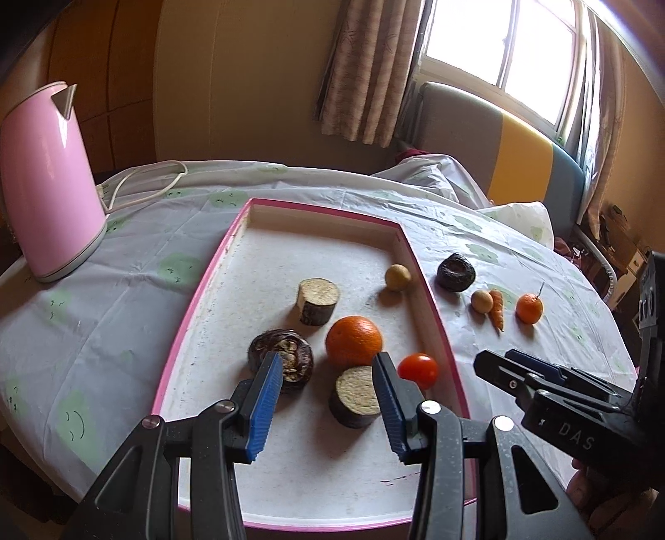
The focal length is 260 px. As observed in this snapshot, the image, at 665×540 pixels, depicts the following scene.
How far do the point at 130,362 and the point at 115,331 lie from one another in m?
0.04

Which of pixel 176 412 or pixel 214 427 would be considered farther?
pixel 176 412

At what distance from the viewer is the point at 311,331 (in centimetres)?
19.8

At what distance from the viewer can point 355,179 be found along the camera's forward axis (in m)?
0.42

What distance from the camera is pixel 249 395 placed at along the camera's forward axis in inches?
3.10

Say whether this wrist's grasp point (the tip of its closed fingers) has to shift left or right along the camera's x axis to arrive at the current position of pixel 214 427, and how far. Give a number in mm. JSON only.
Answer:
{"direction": "left", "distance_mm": 33}

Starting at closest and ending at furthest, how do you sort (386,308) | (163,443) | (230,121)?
(163,443) → (386,308) → (230,121)

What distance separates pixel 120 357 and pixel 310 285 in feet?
0.55

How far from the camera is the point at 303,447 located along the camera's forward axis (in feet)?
0.44

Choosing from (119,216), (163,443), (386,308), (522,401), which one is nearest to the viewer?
(163,443)

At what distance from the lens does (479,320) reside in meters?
0.25

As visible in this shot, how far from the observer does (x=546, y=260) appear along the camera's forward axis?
1.361ft

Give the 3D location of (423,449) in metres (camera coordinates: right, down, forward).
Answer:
(0.029, 0.047, 0.061)

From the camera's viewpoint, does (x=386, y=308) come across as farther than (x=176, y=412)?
Yes

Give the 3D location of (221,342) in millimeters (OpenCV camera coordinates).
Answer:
(-77, 39, 174)

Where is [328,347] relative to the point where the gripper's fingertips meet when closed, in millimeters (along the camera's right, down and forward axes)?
(1, 3, 35)

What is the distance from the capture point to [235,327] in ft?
0.61

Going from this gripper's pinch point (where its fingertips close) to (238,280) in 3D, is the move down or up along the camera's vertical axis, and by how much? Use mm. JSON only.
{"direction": "up", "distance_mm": 43}

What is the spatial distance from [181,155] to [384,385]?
1.68 m

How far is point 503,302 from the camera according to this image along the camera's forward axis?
0.28 m

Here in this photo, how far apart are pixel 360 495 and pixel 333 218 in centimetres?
27.6

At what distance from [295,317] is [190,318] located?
8.3 cm

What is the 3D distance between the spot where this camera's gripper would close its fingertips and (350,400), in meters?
0.03

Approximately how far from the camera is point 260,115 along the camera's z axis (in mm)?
1042

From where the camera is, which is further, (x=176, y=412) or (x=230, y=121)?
(x=230, y=121)

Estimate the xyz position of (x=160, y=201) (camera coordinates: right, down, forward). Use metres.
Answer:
(-0.252, -0.134, 0.310)

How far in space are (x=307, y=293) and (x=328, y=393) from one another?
0.07m
